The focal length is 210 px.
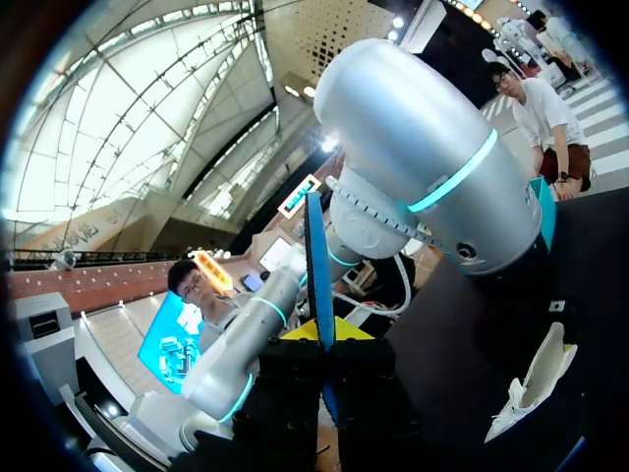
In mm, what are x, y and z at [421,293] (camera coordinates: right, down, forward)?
(431, 239, 873)

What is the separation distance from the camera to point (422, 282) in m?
2.23

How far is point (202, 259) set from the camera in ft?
16.03

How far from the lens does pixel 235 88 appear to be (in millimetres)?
3881

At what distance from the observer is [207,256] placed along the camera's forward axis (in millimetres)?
5016

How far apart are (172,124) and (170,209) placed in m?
2.43

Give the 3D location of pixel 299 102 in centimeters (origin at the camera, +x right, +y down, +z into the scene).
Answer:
(-96.4, -462.1, 571.2)

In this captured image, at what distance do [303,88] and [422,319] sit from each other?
698.8cm

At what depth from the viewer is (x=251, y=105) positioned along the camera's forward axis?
4886 mm

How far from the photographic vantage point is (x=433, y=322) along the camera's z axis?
0.66m

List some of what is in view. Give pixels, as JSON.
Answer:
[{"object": "insole", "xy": [316, 285]}]

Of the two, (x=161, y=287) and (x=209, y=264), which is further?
(x=209, y=264)

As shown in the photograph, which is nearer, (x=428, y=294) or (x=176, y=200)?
(x=428, y=294)

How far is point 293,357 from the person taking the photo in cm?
7.3

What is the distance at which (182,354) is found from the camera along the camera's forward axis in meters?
1.07

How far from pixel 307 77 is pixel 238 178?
419.2cm

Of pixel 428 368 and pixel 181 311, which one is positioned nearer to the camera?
pixel 428 368

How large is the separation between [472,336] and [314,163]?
7541 millimetres
